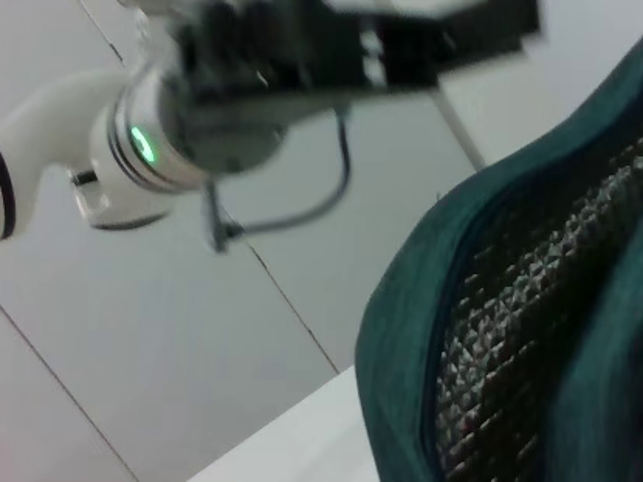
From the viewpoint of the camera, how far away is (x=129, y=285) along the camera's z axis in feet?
4.921

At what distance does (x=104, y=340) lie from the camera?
151.2cm

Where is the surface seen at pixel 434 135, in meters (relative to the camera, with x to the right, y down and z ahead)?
(0.178, -0.166, 1.475)

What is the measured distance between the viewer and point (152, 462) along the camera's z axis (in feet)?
5.090

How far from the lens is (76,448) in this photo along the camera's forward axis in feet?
5.037

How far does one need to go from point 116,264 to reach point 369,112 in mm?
464

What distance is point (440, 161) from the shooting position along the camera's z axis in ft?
4.870

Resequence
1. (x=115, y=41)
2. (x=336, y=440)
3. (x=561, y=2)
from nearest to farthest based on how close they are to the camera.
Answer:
(x=336, y=440)
(x=561, y=2)
(x=115, y=41)

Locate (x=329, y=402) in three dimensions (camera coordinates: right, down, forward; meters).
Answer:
(0.006, 0.123, 0.709)

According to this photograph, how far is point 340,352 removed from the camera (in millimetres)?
1539

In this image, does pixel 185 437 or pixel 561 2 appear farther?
pixel 185 437

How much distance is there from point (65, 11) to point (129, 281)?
41.9 cm

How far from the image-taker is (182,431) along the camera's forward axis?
1546 millimetres

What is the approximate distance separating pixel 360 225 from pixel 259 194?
168 mm

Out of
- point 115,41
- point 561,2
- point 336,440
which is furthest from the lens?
point 115,41

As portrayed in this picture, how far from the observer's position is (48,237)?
148.0 centimetres

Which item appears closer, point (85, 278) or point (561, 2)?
point (561, 2)

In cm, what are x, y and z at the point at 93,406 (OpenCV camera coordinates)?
(-36.8, 26.9, 152.9)

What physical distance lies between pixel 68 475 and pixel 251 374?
338 mm

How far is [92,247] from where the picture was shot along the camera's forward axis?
4.874ft

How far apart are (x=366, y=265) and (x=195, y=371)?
32.7 cm

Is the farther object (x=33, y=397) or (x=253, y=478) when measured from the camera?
(x=33, y=397)

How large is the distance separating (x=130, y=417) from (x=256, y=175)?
0.446m
